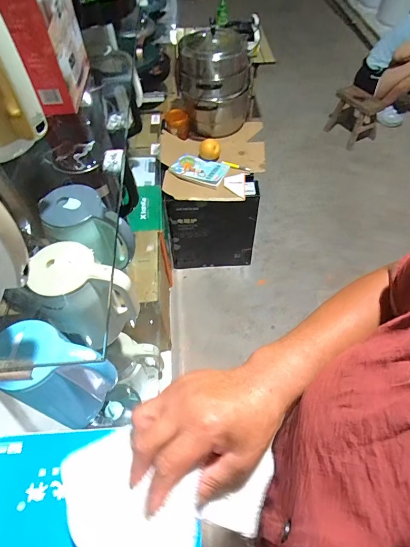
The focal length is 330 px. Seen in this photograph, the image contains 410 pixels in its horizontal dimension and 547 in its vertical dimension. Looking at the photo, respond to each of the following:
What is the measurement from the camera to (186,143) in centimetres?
142.4

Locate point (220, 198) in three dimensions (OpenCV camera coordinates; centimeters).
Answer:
(5.7, -28.5, 128.0)

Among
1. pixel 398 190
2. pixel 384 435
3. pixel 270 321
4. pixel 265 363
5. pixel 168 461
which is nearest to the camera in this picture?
pixel 384 435

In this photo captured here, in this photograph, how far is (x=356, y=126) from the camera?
6.400ft

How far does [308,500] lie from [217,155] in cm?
133.8

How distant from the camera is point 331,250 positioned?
5.389ft

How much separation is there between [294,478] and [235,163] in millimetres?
1273

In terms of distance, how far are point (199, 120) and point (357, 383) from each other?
1.423 metres

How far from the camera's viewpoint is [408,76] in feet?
5.672

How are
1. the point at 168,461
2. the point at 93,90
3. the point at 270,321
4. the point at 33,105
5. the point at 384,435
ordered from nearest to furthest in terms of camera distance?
1. the point at 384,435
2. the point at 168,461
3. the point at 33,105
4. the point at 93,90
5. the point at 270,321

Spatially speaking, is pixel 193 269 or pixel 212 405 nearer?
pixel 212 405

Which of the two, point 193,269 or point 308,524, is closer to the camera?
point 308,524

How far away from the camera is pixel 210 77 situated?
1305 mm

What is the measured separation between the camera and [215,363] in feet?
4.785

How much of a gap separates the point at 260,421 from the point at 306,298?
4.216 ft

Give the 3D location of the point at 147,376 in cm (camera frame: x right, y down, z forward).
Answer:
(-18.5, 33.3, 108.4)

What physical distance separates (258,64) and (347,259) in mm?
1131

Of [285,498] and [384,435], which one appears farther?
[285,498]

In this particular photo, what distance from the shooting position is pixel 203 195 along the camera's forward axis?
128.8 centimetres

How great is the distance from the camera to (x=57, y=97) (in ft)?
2.166

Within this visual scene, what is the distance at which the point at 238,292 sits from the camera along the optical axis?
1.519 m

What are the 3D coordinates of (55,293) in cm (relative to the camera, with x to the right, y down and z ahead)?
(-27.6, 3.6, 61.7)

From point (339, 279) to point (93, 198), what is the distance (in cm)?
114.8
